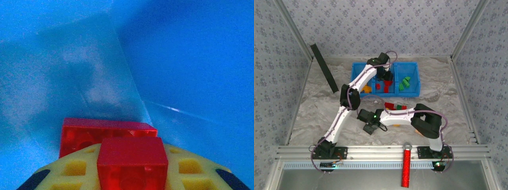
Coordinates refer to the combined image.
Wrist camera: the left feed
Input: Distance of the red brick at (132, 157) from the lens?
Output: Depth: 6.5 cm.
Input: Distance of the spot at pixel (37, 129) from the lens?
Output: Depth: 10.5 cm.
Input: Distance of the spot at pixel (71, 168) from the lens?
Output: Depth: 6.7 cm.
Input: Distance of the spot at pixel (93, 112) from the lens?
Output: Depth: 11.7 cm.
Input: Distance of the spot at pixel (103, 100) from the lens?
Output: Depth: 11.8 cm.
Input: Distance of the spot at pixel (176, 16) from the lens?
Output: Depth: 6.2 cm.
